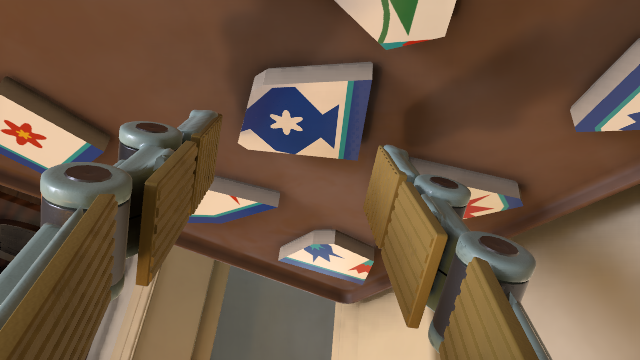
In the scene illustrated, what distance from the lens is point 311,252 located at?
34.0 cm

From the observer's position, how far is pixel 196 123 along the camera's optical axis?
0.613ft

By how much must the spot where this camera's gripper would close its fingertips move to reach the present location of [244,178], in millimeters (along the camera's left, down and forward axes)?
(35, -1, 94)

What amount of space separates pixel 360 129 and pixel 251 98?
0.174ft

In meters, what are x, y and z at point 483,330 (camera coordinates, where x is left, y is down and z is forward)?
(-0.036, 0.033, 0.106)

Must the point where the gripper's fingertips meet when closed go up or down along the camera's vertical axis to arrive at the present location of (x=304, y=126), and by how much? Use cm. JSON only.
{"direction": "up", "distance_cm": 2.6}

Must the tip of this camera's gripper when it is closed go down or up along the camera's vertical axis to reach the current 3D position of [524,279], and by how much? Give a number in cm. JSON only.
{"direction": "down", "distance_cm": 2.6}

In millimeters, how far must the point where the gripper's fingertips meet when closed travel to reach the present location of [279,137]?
47

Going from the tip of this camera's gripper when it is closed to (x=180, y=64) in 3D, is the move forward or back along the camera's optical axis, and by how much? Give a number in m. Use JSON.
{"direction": "forward", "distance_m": 0.023}

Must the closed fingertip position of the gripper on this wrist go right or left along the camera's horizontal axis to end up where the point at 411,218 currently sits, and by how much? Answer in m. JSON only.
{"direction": "right", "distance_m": 0.040}

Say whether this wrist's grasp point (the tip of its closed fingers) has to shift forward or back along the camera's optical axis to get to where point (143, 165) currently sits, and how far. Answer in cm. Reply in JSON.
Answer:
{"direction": "back", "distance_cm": 5.8}

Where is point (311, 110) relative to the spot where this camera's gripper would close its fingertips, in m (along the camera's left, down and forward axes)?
(-0.007, -0.032, 0.022)

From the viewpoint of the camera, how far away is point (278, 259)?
0.356m

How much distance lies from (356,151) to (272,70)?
2.33 inches

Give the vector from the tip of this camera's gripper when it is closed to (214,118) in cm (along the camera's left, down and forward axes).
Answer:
(3.4, -2.6, 0.3)

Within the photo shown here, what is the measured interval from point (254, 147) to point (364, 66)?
74 mm

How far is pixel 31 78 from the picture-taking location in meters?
0.240

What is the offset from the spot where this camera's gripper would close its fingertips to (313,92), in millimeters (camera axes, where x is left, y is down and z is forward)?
(-8, -39, 13)

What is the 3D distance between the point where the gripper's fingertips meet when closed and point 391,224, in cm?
4.5

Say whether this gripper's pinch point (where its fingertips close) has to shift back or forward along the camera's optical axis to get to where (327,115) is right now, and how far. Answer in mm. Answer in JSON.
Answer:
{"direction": "forward", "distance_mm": 24}
